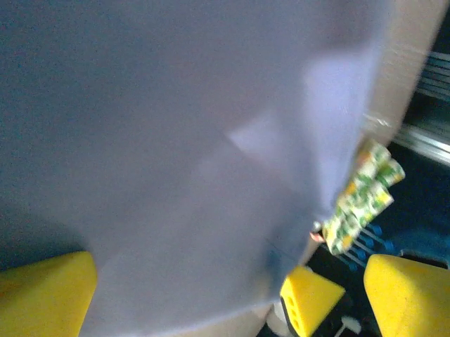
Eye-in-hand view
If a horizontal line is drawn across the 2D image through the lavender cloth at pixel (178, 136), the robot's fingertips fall below it.
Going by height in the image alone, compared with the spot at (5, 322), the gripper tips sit higher.
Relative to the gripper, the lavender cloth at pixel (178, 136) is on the left.
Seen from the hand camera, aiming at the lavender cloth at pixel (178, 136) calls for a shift up.
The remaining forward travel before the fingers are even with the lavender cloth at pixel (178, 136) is 43 mm.
